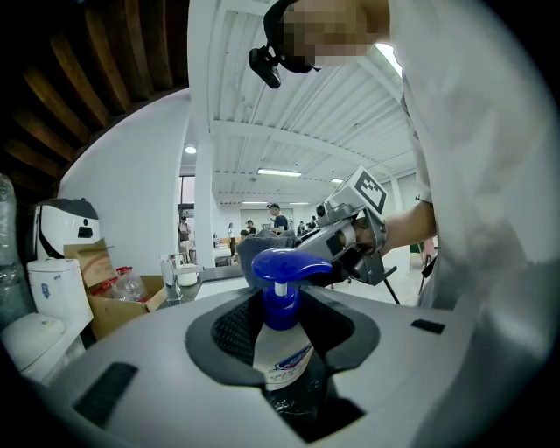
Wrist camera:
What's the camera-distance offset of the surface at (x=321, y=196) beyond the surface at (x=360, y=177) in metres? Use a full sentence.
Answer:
The depth offset of the surface at (x=321, y=196) relative to the surface at (x=360, y=177) is 4.40 m.
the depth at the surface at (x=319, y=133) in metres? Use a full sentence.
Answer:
From the viewpoint of this photo, the surface at (x=319, y=133) is 2.16 m away.
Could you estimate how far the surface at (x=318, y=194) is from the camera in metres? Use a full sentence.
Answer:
In this image, the depth of the surface at (x=318, y=194) is roughly 4.52 m.
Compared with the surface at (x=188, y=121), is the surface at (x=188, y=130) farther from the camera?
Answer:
Yep
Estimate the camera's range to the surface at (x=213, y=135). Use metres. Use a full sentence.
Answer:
From the lens, the surface at (x=213, y=135) is about 1.74 m away.
